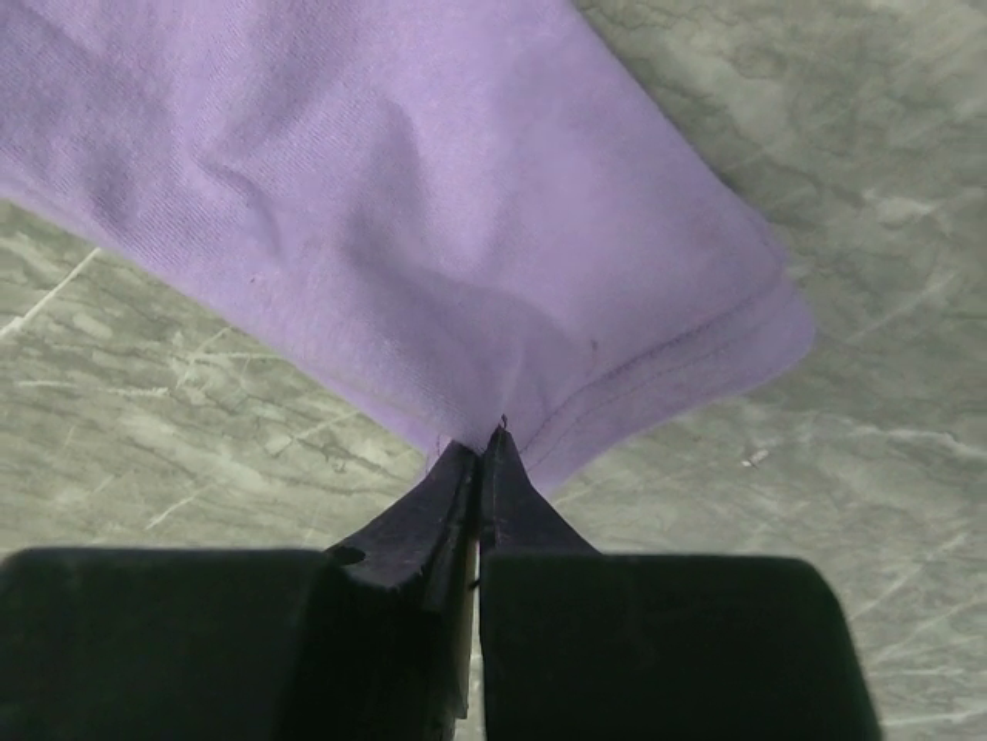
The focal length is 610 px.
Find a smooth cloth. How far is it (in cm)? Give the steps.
Pixel: (434, 196)
Edge pixels: (99, 245), (778, 245)
Size in the image = 778 - 99 = 679 px
Physical size ≈ 16.2 cm
Distance from the camera = focal length × physical size / size in the image = 610 × 16.2 / 679 = 14.6 cm
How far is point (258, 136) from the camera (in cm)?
12.9
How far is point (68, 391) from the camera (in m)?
0.18
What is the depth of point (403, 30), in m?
0.12
